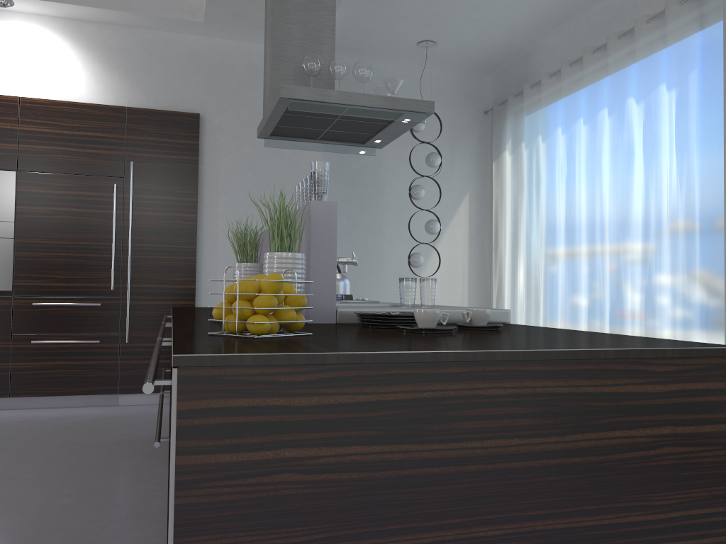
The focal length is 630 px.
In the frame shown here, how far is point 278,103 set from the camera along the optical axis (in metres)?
3.54

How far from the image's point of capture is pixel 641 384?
4.52 feet

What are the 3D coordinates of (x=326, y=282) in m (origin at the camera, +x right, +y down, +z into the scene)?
(-0.13, 0.04, 2.29)

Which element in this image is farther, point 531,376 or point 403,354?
point 531,376

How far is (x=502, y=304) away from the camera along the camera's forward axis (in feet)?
22.4

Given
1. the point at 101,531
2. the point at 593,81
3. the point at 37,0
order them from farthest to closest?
the point at 593,81
the point at 37,0
the point at 101,531

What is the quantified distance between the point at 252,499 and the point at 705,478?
3.34 feet

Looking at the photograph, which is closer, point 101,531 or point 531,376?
point 531,376

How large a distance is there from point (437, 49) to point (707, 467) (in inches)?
228

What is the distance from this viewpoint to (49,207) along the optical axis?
16.6 feet

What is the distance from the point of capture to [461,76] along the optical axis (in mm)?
7198

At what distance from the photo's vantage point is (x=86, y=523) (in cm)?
259

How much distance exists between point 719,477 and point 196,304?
460 cm

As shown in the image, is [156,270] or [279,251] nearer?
[279,251]

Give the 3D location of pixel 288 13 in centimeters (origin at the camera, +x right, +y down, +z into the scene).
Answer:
(-45, -154, 374)

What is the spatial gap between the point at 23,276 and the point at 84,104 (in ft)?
4.87

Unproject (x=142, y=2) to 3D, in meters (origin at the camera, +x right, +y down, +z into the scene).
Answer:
(-1.78, -2.19, 5.09)

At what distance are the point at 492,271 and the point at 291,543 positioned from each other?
6.12m

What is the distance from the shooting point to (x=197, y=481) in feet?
3.61

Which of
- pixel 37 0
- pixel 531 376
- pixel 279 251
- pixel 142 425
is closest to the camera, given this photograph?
pixel 531 376

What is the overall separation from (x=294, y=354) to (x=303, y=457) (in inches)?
7.5

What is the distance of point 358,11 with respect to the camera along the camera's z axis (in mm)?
5662

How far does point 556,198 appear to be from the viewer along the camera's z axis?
19.4 feet
